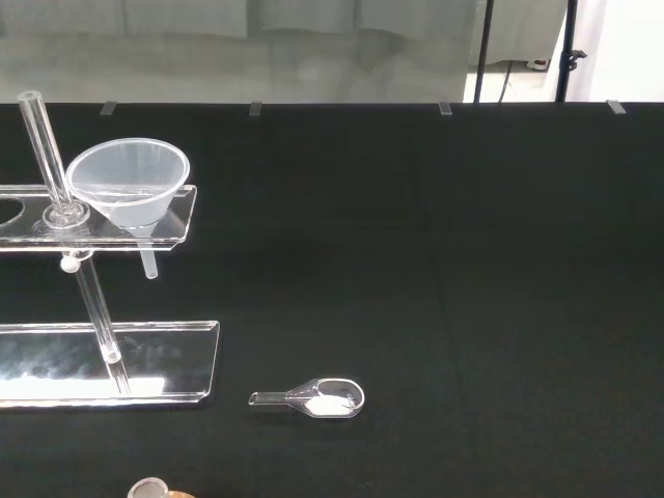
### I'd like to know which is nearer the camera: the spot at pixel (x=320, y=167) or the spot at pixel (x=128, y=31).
The spot at pixel (x=320, y=167)

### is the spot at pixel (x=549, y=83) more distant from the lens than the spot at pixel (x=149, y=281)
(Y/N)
Y

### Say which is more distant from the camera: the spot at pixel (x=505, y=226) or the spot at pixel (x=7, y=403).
The spot at pixel (x=505, y=226)

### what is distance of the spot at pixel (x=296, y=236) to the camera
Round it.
79 centimetres

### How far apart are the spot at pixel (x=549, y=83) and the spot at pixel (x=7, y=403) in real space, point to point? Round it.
128 centimetres

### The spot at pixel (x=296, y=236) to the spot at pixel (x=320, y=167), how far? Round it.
16 centimetres

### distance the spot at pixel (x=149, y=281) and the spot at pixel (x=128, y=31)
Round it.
72 centimetres

